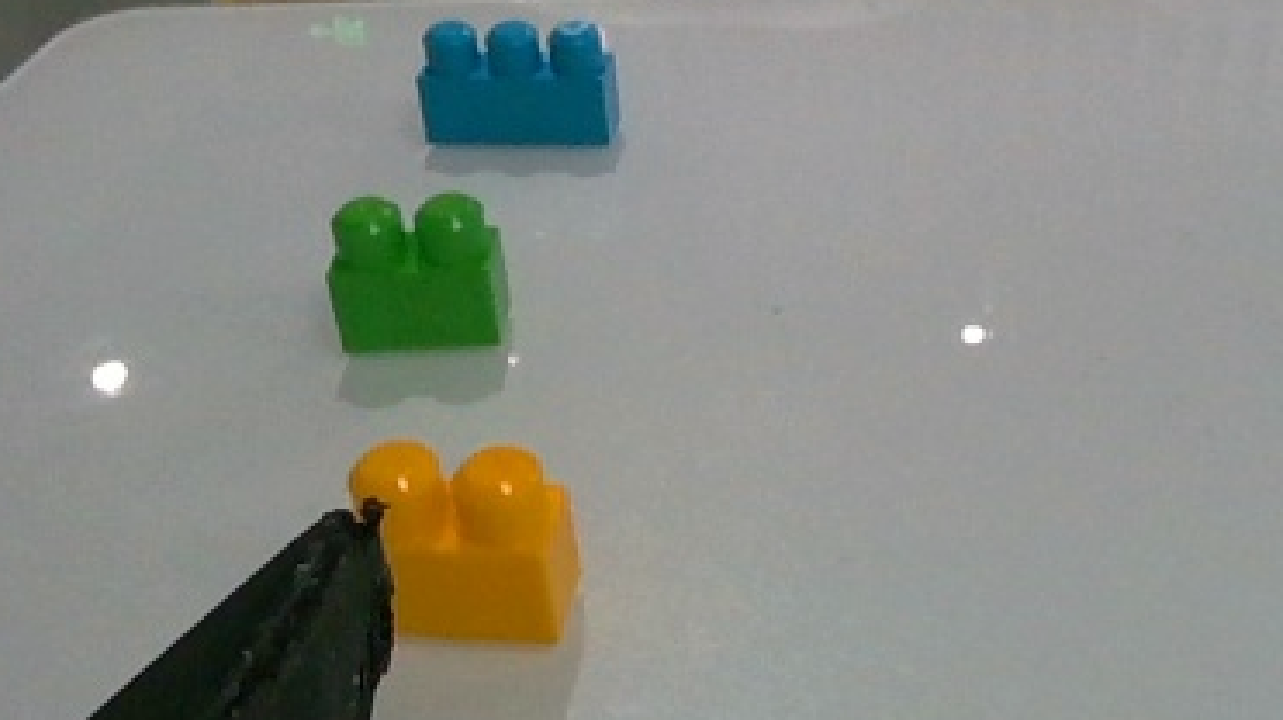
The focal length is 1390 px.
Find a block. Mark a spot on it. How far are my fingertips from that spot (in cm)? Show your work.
Where the fingertips would meet: pixel (905, 488), depth ~ 10.2 cm
Block: pixel (513, 91), depth ~ 68.7 cm
Ahead = object depth - fingertip depth = 68.7 - 10.2 = 58.5 cm
Right of the fingertips ~ -14.3 cm
Down from the fingertips ~ -7.4 cm
Distance = sqrt(ahead**2 + right**2 + down**2) = sqrt(58.5**2 + (-14.3)**2 + (-7.4)**2) = 60.7 cm
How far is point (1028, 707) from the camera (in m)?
0.396
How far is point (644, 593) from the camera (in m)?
0.437
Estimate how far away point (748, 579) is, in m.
0.442
